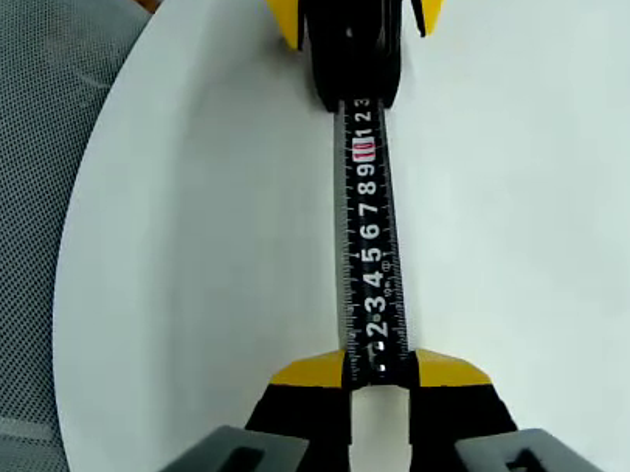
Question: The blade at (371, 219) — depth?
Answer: 13.3 centimetres.

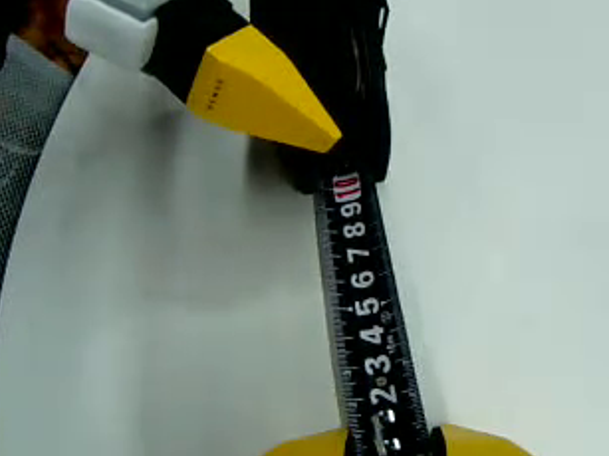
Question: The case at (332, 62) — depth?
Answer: 13.0 centimetres.

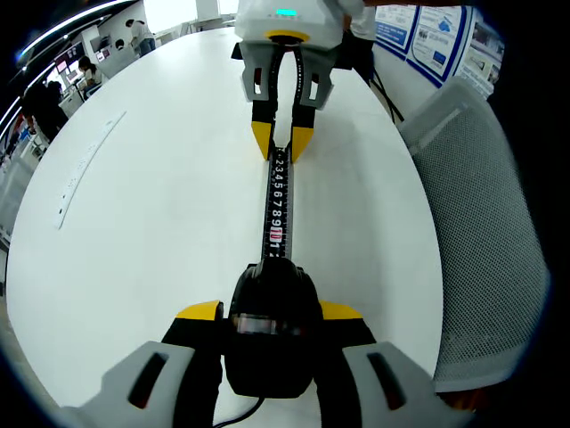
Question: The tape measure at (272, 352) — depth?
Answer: 6.1 centimetres.

